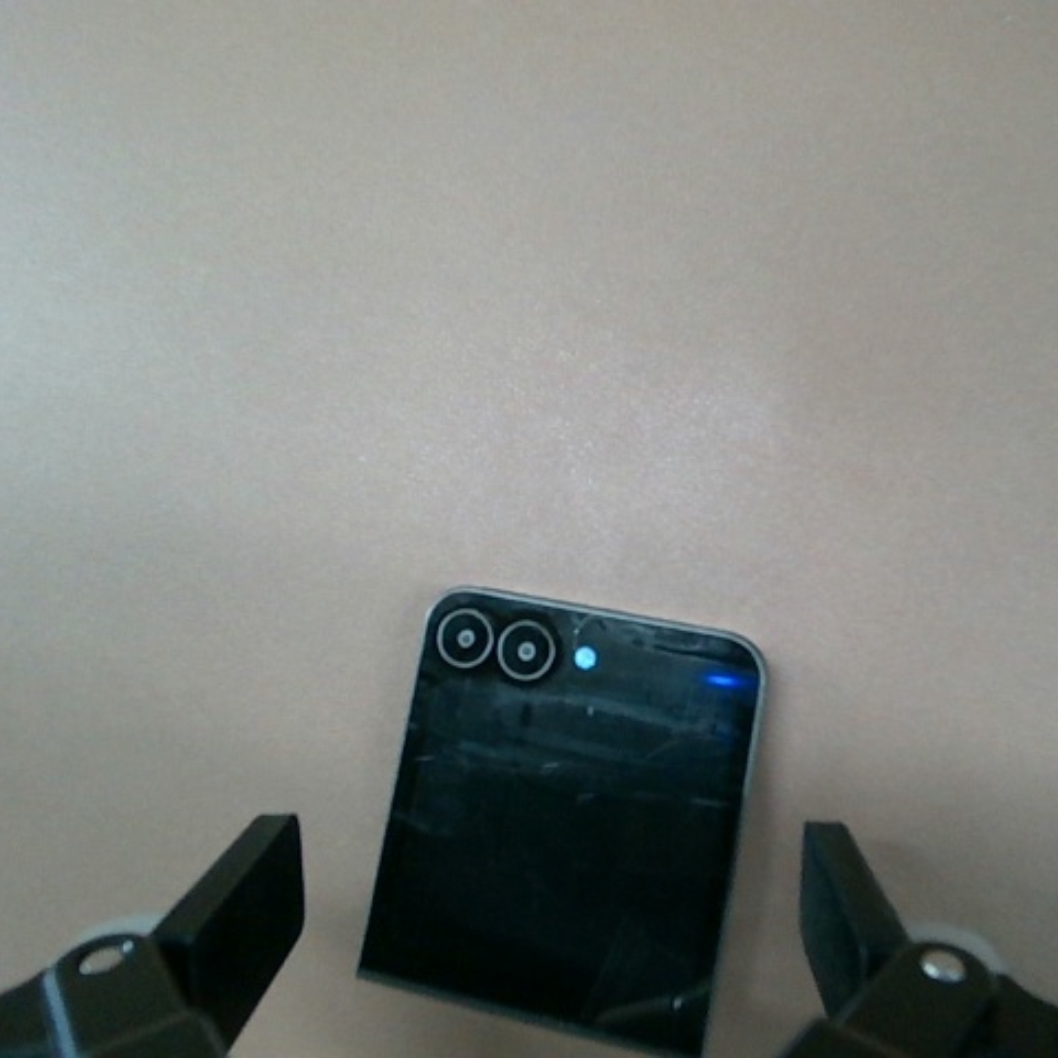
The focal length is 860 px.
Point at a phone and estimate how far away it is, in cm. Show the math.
Position in the image: (554, 876)
Opposite edges: (396, 783), (734, 850)
Span in the image = sqrt((734 - 396)**2 + (850 - 783)**2) = 345 px
True span ~ 7.4 cm
Depth = focal length * true span / span in the image = 860 * 7.4 / 345 = 18.4 cm
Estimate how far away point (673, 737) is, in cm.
18.0
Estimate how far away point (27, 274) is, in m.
0.224
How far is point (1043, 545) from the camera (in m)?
0.177
